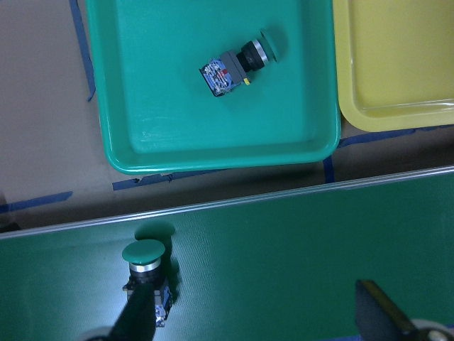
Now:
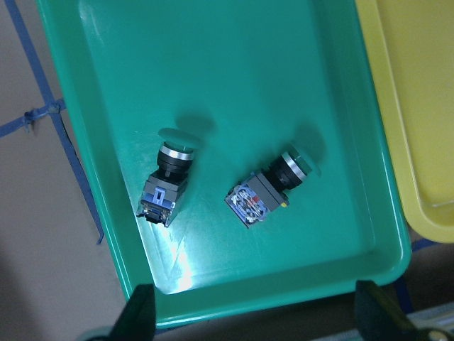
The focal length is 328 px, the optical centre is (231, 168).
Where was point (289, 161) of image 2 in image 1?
[257, 44]
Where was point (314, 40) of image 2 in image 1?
out of view
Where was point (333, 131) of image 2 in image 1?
[297, 34]
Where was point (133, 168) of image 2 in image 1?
[127, 38]
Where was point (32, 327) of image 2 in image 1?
[16, 167]
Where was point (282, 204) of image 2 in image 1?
[245, 80]
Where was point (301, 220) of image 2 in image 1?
[259, 105]
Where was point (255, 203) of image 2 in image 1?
[224, 75]
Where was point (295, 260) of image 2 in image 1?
[249, 139]
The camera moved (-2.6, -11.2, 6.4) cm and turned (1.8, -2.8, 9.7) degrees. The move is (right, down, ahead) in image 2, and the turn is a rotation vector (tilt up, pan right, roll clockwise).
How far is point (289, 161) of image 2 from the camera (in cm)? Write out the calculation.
Match in image 1: (257, 44)
Lens distortion: small
Without the rotation = (257, 44) rotated by (-1.8, 2.8, -9.7) degrees = (252, 51)
Parallax in y = 51 - 161 = -110 px
Pixels from centre = 51 - 168 = -117 px
Depth = (focal length × move down - pixels from centre × move ahead) / parallax = (328 × (-11.2) - (-117) × 6.4) / (-110) = (-3673.6 - (-748.8)) / (-110) = -2924.8 / (-110) = 26.6 cm
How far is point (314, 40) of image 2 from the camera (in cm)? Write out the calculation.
Match in image 1: out of view, so can't triangulate
Estimated depth ≈ 27.9 cm
